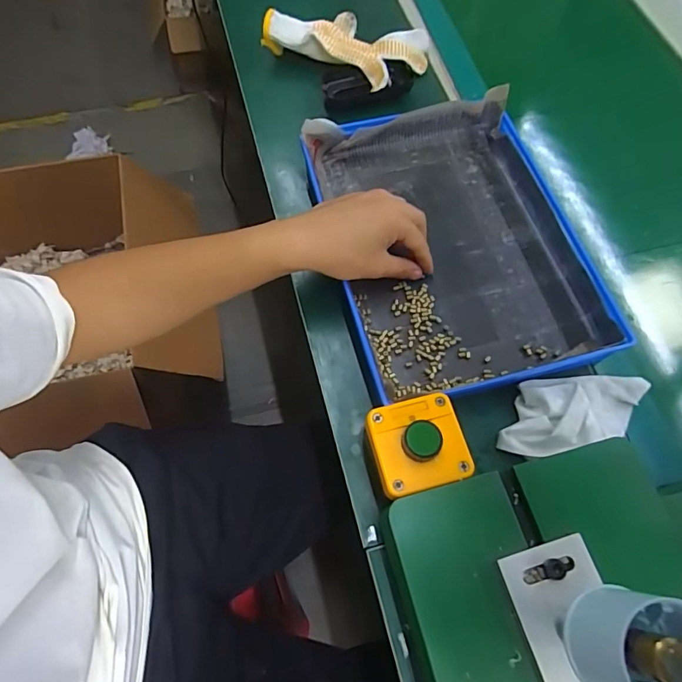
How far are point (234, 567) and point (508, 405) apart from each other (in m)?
0.34

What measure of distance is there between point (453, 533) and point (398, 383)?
14.4 centimetres

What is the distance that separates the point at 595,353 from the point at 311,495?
352mm

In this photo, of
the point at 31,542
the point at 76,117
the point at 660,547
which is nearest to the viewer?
the point at 660,547

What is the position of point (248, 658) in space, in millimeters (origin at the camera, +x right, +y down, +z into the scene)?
(-100, 343, 506)

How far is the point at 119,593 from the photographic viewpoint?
1.333ft

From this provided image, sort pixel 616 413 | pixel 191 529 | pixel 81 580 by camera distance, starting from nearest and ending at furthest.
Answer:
pixel 81 580, pixel 616 413, pixel 191 529

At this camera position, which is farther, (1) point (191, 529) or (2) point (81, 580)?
(1) point (191, 529)

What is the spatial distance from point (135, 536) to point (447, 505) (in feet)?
1.04

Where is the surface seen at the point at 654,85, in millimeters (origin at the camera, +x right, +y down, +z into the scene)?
(1247, -1016, 1864)

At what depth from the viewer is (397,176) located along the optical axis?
0.53 meters

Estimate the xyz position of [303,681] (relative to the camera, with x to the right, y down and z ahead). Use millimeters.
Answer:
(-39, 353, 485)

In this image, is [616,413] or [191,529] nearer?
[616,413]

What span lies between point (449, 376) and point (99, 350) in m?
0.32

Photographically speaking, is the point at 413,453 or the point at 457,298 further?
the point at 457,298

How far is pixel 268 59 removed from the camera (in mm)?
629

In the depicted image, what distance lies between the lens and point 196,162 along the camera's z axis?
62.13 inches

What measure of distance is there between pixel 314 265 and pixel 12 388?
0.25m

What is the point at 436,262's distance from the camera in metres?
0.48

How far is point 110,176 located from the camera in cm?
106.2

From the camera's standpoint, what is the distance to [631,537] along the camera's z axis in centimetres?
30.1

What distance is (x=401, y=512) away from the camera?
32.8cm

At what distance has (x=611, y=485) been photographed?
1.040 feet
